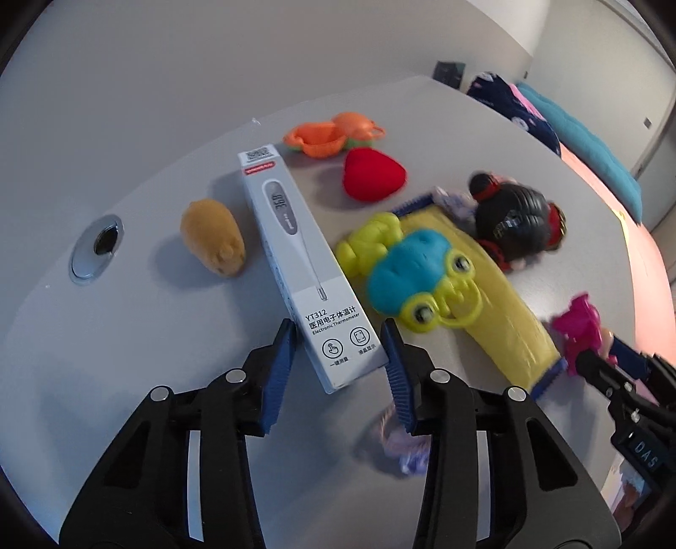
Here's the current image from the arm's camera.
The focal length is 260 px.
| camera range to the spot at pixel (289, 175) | 146 mm |
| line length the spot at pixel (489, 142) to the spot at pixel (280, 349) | 341 mm |
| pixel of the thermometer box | (296, 262) |
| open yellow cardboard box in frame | nope |
